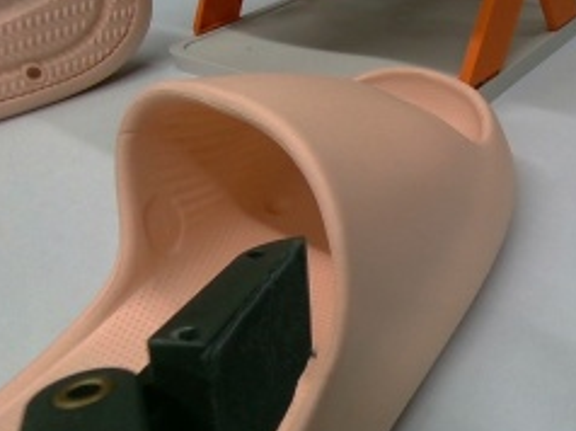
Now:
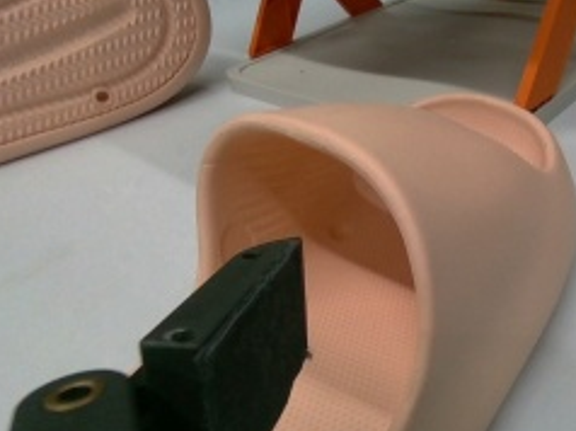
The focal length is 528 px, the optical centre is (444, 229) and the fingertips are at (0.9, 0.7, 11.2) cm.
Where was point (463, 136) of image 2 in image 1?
[395, 108]
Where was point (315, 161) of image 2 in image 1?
[244, 132]
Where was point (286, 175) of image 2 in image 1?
[214, 147]
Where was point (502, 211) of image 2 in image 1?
[429, 180]
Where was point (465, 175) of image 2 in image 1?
[389, 144]
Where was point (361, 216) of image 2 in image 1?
[298, 190]
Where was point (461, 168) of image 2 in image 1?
[384, 137]
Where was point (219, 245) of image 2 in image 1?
[141, 219]
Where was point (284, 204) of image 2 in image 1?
[214, 177]
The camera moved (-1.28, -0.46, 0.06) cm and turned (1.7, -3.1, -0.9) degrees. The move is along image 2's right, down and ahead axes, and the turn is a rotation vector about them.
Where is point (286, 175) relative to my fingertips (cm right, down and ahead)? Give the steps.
Match in image 1: (214, 147)
Lens distortion: small
Without the rotation = (214, 147) rotated by (-1.7, 3.1, 0.9) degrees = (249, 161)
Shift in x = 249 − 286 = -37 px
Pixels from centre = 249 − 444 = -195 px
Depth = (focal length × move right − pixels from centre × move ahead) ÷ shift = (528 × (-1.28) − (-195) × 0.06) ÷ (-37) = (-675.84 − (-11.7)) ÷ (-37) = -664.14 ÷ (-37) = 17.9 cm
Right of the camera = (x − centre x) × depth ÷ focal length = (286 − 444) × 17.9 ÷ 528 = -5.4 cm
Down from the camera = (y − centre y) × depth ÷ focal length = (175 − 229) × 17.9 ÷ 528 = -1.8 cm
Offset = (right, down, depth) − fingertips = (-5.4, -1.8, 17.9) − (0.9, 0.7, 11.2) = (-6.3, -2.5, 6.7) cm
Between the fingers? no
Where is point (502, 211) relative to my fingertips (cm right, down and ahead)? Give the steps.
Match in image 1: (429, 180)
Lens distortion: small
Without the rotation = (429, 180) rotated by (-1.7, 3.1, 0.9) degrees = (458, 196)
Shift in x = 458 − 502 = -44 px
Pixels from centre = 458 − 444 = 14 px
Depth = (focal length × move right − pixels from centre × move ahead) ÷ shift = (528 × (-1.28) − 14 × 0.06) ÷ (-44) = (-675.84 − 0.84) ÷ (-44) = -676.68 ÷ (-44) = 15.4 cm
Right of the camera = (x − centre x) × depth ÷ focal length = (502 − 444) × 15.4 ÷ 528 = 1.7 cm
Down from the camera = (y − centre y) × depth ÷ focal length = (211 − 229) × 15.4 ÷ 528 = -0.5 cm
Offset = (right, down, depth) − fingertips = (1.7, -0.5, 15.4) − (0.9, 0.7, 11.2) = (0.8, -1.2, 4.2) cm
Between the fingers? no
